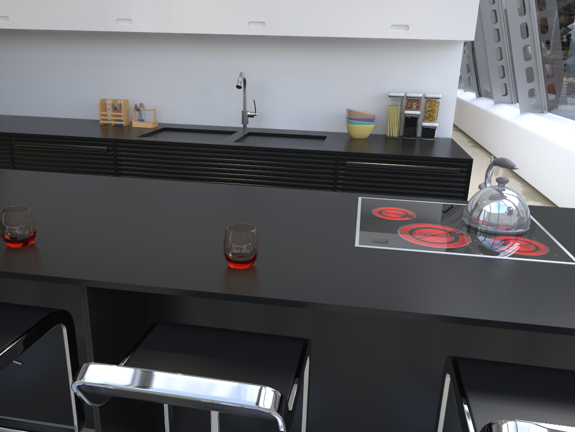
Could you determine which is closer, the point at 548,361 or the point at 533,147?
the point at 548,361

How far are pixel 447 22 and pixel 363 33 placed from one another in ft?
1.73

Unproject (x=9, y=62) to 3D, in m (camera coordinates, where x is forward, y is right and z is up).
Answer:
(4.02, -2.25, 1.24)

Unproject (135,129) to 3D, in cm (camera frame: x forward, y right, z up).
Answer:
(362, -110, 63)

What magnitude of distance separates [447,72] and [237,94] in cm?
155

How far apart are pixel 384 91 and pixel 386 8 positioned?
0.64 metres

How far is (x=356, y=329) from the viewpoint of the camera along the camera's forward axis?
1.52 m

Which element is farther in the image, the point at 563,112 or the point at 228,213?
the point at 563,112

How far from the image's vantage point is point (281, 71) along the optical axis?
3.71m

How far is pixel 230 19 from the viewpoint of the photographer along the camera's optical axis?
3.33 meters

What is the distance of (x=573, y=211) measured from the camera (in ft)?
6.31

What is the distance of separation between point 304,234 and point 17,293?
0.99m

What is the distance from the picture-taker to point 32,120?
3.88 meters

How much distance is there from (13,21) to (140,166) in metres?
1.50

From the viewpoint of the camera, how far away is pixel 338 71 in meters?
3.65

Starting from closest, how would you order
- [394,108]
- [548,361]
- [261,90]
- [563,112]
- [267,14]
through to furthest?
[548,361]
[267,14]
[394,108]
[261,90]
[563,112]

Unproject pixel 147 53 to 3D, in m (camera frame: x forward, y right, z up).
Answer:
(3.83, -1.07, 1.25)

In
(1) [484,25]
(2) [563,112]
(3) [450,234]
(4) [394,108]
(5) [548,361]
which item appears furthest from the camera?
(1) [484,25]

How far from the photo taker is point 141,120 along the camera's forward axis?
3.78 meters

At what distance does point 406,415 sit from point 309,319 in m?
0.45

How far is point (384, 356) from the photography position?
153cm

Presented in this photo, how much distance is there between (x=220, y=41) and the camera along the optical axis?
12.2ft

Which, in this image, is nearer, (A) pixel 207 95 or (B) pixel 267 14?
(B) pixel 267 14
